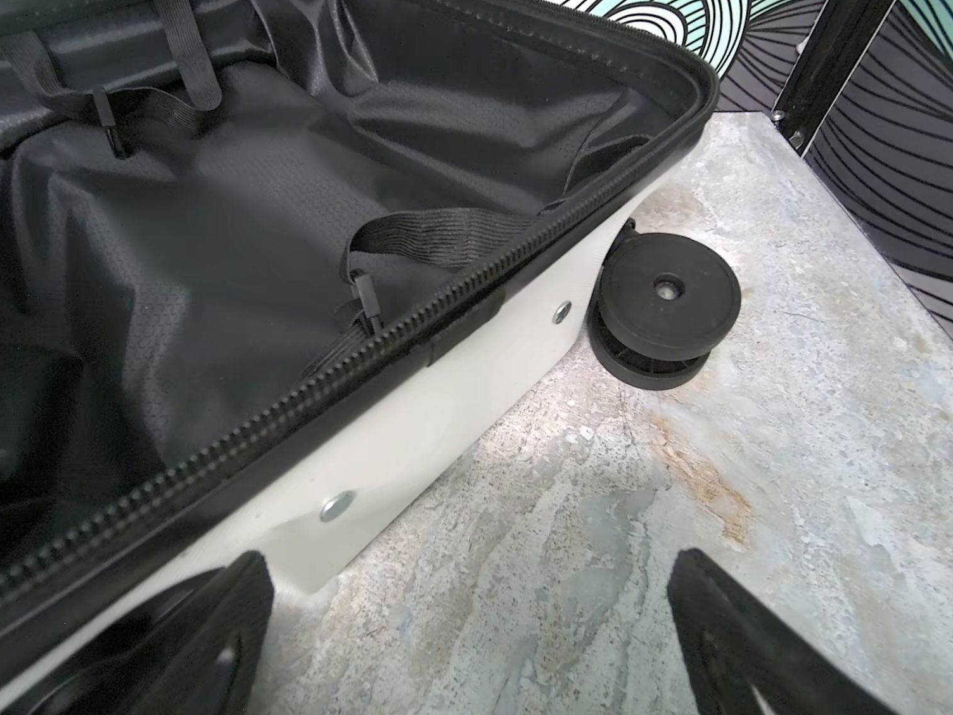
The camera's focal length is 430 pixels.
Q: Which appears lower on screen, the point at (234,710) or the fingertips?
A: The point at (234,710) is lower in the picture.
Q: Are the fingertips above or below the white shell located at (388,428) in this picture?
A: The fingertips appear below the white shell located at (388,428) in the picture.
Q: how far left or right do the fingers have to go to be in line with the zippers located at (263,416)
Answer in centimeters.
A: It comes to 4.1 centimeters to the left.
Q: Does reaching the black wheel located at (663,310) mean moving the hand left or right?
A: Right, I think.
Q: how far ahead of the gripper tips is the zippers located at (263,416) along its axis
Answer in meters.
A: Roughly 0.009 meters.
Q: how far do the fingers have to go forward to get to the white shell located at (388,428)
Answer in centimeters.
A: 3.9 centimeters along the approach axis.
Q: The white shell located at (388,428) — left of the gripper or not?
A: Yes.
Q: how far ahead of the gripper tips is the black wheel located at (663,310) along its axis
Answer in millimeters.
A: About 113 millimeters.
